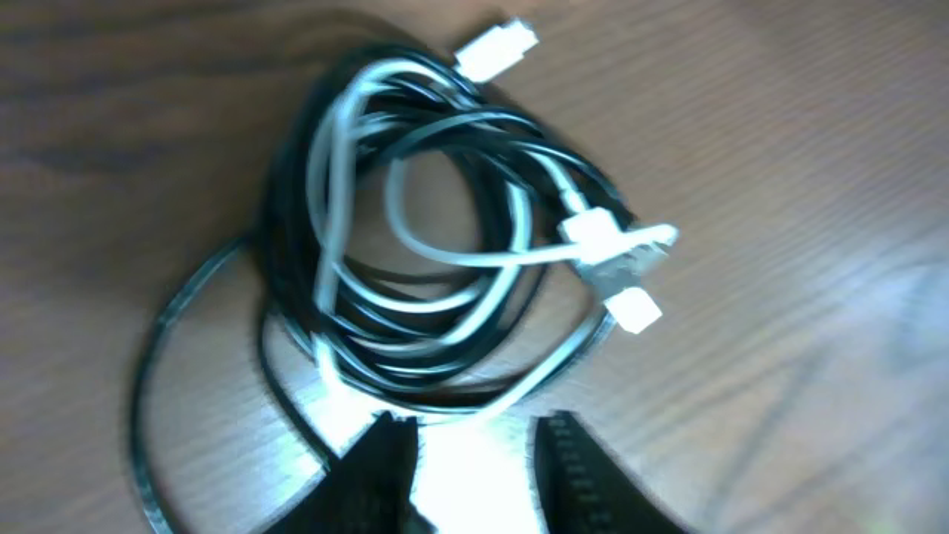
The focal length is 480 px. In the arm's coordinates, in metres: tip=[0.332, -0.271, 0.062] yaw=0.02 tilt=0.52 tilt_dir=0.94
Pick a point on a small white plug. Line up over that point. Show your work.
Small white plug: at (493, 52)
Where the gripper would land: (412, 365)
Error right in the picture ~ 0.025 m
Error up in the picture ~ 0.099 m
Picture right, in the arm's axes = (cos(yaw), sin(yaw)) = (cos(0.02), sin(0.02)) = (1.000, 0.020)
Picture up, in the arm's axes = (-sin(yaw), cos(yaw)) = (-0.020, 1.000)
Move = error right * picture right + error up * picture up = 0.025 * (1.000, 0.020) + 0.099 * (-0.020, 1.000) = (0.023, 0.100) m
New position = tip + move = (0.332, -0.271) + (0.023, 0.100) = (0.355, -0.171) m
Length of the move = sqrt(0.023**2 + 0.100**2) = 0.103 m
Lined up already (within 0.02 m)? 0.103 >= 0.02, so no
